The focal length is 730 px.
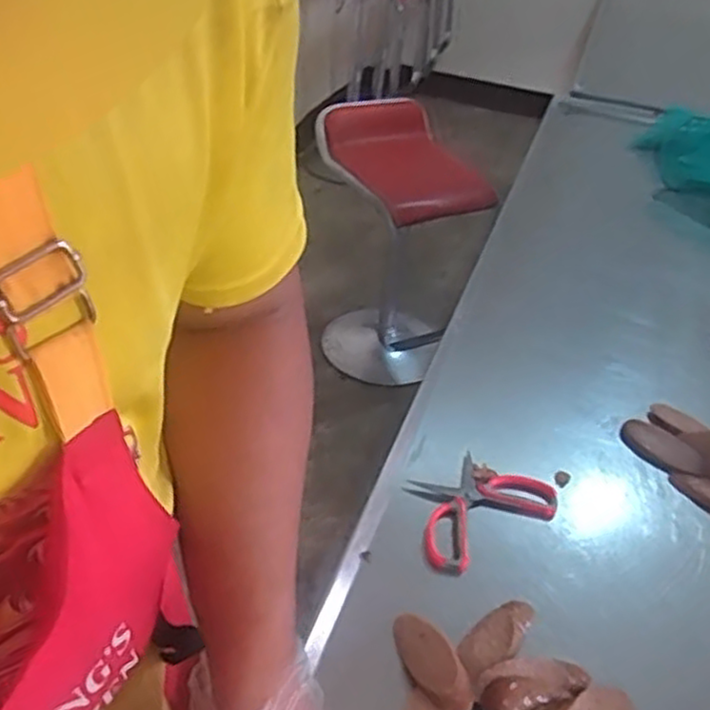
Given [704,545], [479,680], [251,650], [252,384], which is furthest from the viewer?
[704,545]

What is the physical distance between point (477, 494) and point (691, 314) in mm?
643

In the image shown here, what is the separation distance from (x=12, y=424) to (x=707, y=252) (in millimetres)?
1155

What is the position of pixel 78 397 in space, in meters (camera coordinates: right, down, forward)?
(-0.107, 0.017, 0.286)

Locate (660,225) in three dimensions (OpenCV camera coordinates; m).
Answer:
(0.559, -0.237, 1.312)

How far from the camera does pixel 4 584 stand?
31.9 cm

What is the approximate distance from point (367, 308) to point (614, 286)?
0.844 metres

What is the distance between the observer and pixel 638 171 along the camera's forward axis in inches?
57.86

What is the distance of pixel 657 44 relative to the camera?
1.534 m

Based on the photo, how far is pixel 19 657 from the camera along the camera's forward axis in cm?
32.4

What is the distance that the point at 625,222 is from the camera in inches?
54.97

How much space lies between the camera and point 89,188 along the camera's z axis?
0.848 feet

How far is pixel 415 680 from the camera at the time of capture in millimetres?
545

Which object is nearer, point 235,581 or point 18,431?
point 18,431

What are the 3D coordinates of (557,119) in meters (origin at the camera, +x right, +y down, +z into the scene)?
(0.476, -0.552, 1.709)

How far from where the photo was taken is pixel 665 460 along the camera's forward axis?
2.611 feet

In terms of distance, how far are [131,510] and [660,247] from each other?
116.5 cm

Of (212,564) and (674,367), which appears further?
(674,367)

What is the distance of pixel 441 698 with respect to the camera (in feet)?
1.758

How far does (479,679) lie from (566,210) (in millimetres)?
1183

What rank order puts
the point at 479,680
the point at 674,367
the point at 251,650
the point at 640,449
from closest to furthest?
the point at 251,650 → the point at 479,680 → the point at 640,449 → the point at 674,367

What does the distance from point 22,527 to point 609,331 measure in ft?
3.852
